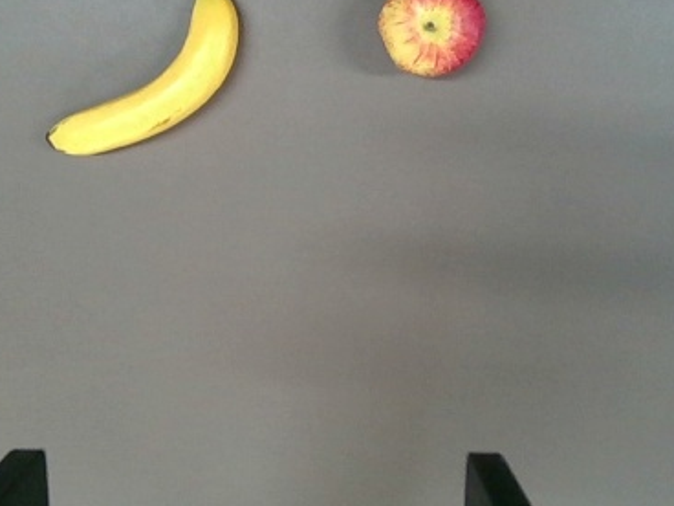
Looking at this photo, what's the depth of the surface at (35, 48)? 22.1in
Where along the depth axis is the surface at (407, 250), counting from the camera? 23.9in
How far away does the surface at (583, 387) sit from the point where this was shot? 25.3in
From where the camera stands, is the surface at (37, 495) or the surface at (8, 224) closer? the surface at (37, 495)
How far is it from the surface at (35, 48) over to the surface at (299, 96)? 8.7in
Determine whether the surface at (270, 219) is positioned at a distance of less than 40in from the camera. yep
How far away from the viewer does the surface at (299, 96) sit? 22.4in
